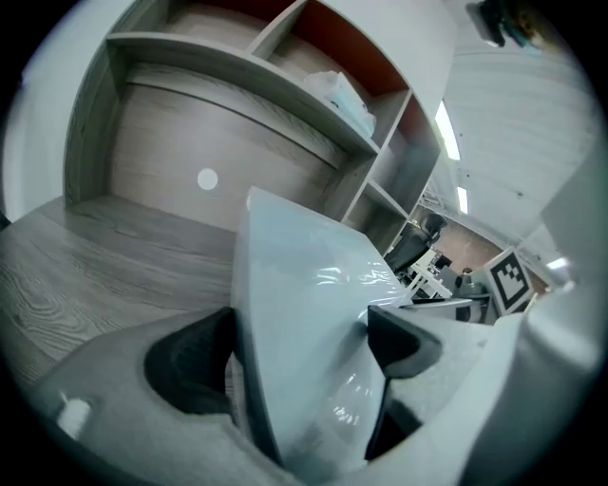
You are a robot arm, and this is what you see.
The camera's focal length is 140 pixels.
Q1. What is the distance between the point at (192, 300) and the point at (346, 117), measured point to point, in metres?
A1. 0.382 metres

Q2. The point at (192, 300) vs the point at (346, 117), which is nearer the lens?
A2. the point at (192, 300)

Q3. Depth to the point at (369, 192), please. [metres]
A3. 0.385 metres

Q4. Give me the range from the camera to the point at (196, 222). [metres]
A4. 0.311 metres

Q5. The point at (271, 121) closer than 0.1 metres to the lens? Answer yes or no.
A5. no

